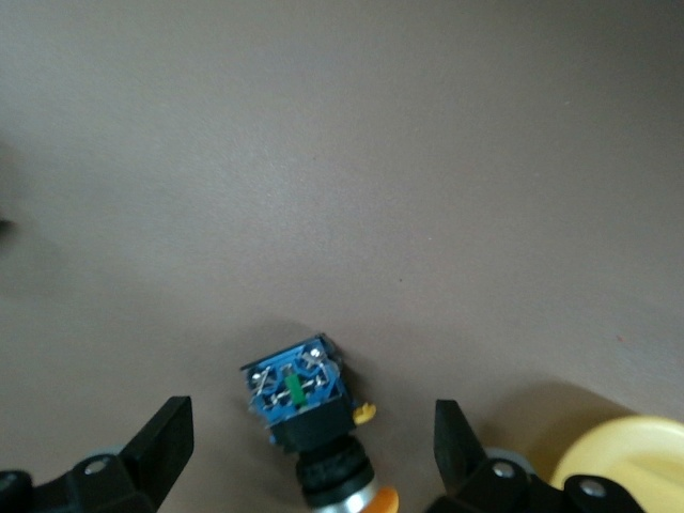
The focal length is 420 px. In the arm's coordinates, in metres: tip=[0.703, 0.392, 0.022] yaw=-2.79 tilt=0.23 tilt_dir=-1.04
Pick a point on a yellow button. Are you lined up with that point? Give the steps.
Yellow button: pixel (305, 410)
Spot straight below the gripper: (317, 408)
Error right in the image: about -0.004 m
Error up in the image: about 0.001 m
Image right, in the arm's axes = (cos(yaw), sin(yaw)) = (cos(-2.79), sin(-2.79)) = (-0.939, -0.344)
Image up, in the arm's axes = (-sin(yaw), cos(yaw)) = (0.344, -0.939)
Move = error right * image right + error up * image up = -0.004 * (-0.939, -0.344) + 0.001 * (0.344, -0.939) = (0.004, 0.000) m
Goal = tip + move = (0.703, 0.392) + (0.004, 0.000) = (0.707, 0.392) m
Length of the move = sqrt(0.004^2 + 0.000^2) = 0.004 m
Lined up (within 0.02 m)? 0.004 < 0.02, so yes
